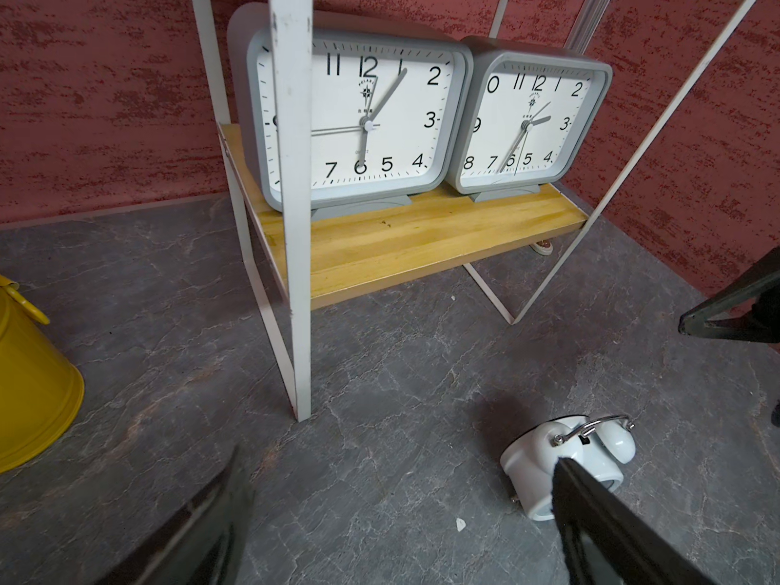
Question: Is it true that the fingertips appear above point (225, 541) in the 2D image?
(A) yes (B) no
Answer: (A) yes

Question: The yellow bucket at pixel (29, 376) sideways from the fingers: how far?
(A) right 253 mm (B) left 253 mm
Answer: (B) left 253 mm

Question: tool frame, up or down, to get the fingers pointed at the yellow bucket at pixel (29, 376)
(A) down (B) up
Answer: (A) down

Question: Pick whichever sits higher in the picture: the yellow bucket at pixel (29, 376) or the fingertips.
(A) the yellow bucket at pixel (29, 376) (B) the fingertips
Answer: (A) the yellow bucket at pixel (29, 376)

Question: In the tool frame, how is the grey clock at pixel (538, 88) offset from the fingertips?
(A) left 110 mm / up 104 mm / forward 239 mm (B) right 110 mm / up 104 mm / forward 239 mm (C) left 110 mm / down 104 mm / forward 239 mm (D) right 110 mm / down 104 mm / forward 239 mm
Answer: (B) right 110 mm / up 104 mm / forward 239 mm

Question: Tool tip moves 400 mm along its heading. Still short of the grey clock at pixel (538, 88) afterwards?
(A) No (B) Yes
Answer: (A) No

